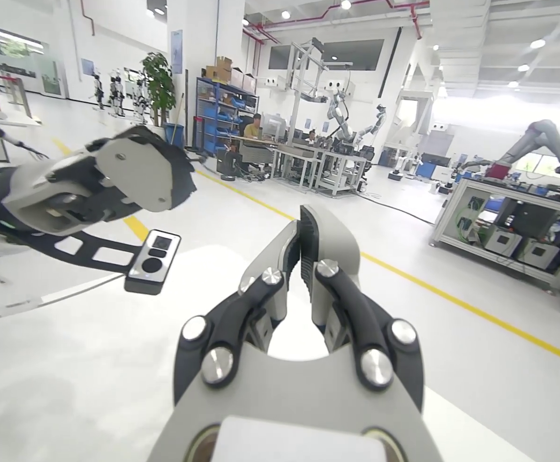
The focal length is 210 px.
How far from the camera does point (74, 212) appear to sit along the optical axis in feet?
0.53

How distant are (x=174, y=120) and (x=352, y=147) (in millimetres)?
4087

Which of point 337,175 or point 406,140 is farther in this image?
point 406,140

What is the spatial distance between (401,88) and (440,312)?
603.9 cm

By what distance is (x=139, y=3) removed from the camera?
16.790 ft

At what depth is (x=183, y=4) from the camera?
3.85 meters

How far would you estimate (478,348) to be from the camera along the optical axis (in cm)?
131.3

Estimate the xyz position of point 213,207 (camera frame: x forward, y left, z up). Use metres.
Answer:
(2.606, 0.795, 0.295)

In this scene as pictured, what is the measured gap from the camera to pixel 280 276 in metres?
0.09

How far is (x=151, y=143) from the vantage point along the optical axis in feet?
0.51

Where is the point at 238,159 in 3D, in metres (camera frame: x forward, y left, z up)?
(3.952, 0.763, 1.369)

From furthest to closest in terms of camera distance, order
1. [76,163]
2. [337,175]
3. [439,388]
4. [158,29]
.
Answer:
[158,29] → [337,175] → [439,388] → [76,163]

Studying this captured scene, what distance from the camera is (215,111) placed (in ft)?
14.89

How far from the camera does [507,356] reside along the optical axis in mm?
1282

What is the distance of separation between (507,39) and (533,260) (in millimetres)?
5051

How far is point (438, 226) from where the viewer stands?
8.423ft

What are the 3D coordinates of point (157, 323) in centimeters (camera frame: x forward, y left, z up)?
(39.6, 21.0, -15.9)

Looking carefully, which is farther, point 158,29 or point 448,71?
point 158,29

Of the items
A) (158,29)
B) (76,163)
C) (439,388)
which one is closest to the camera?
(76,163)

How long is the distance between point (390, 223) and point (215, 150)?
157.89 inches

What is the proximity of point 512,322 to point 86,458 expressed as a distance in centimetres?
250.2

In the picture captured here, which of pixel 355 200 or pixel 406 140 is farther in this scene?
pixel 406 140

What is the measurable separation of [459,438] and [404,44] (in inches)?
288.01
